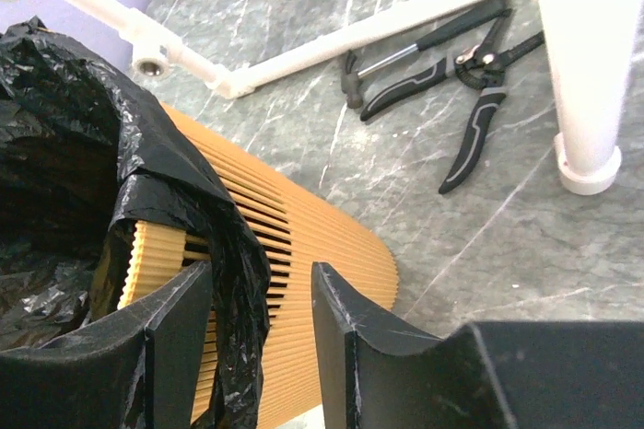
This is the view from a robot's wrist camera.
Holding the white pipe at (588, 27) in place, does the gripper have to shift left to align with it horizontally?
No.
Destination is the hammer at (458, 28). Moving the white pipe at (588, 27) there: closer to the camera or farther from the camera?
Farther.
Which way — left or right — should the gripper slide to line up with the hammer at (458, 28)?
Right.
